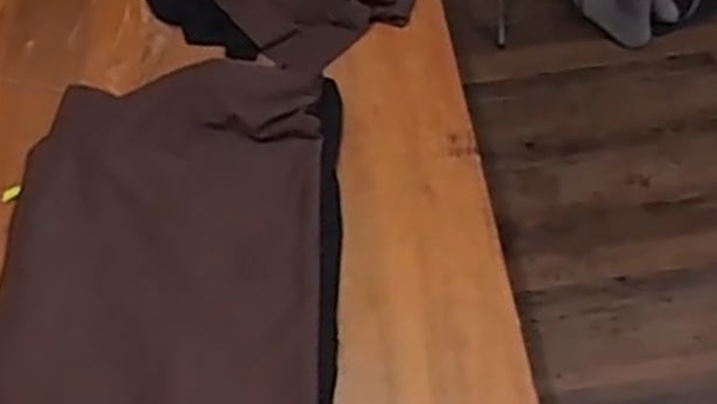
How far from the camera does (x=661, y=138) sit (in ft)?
6.490

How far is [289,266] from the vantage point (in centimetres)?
91.9

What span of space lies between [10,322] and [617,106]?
59.86 inches

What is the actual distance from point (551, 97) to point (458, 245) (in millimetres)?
1190

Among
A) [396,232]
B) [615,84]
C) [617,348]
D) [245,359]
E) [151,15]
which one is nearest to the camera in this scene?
[245,359]

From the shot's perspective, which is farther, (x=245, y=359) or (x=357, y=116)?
(x=357, y=116)

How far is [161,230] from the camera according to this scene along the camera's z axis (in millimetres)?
958

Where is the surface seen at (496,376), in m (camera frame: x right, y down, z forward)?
(0.137, 0.173, 0.836)

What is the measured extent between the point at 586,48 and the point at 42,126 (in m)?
1.445

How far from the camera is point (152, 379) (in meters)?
0.860

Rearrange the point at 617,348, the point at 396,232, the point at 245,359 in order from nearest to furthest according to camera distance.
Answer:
the point at 245,359 < the point at 396,232 < the point at 617,348

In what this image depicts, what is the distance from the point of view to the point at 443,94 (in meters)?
1.021

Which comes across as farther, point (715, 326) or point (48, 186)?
point (715, 326)

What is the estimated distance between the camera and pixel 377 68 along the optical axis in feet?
3.427

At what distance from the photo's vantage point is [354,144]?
3.303 feet

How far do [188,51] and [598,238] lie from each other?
3.473 ft

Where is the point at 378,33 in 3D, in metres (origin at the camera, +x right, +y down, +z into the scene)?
(0.027, -0.210, 1.085)

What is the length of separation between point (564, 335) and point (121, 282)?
3.382 ft

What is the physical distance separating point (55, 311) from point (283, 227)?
0.247 metres

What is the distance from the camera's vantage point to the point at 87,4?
1.176 m

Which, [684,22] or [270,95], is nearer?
[270,95]

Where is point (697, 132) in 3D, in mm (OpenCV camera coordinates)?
(807, -166, 1984)

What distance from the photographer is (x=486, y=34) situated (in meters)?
2.160
